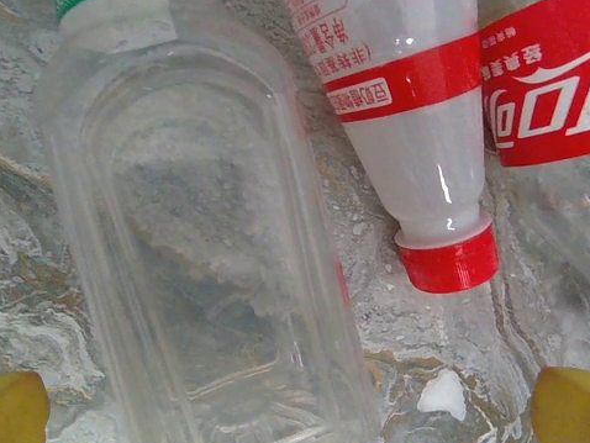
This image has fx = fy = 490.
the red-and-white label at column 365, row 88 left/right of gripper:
right
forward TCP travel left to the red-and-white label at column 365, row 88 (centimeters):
6.6
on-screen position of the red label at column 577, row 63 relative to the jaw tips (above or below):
above
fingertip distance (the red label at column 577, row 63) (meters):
0.118
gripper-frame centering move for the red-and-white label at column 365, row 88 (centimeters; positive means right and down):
[2.1, -4.6]
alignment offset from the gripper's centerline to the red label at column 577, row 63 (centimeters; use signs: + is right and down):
[8.0, -5.3]
